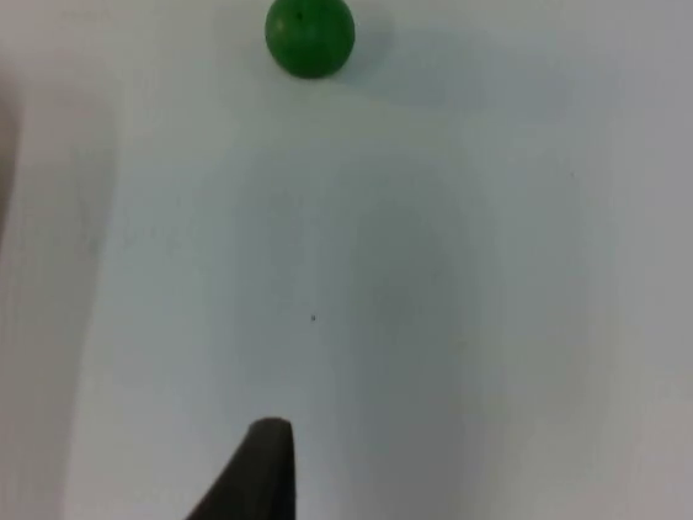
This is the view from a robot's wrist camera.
### How far is it from the spot at pixel x=179, y=137 over to the spot at pixel x=351, y=97 in m?
0.090 m

### Find the depth of the spot at pixel x=186, y=137. Measure in m.
0.379 m

### How far is it from the spot at pixel x=672, y=386 over to the spot at pixel x=687, y=328 in m?
0.029 m

### Looking at this photo, what's the depth of the spot at pixel x=351, y=97 in m?
0.388 m

### Guess how far the spot at pixel x=69, y=104 is from the lens. Measure in m.
0.381 m

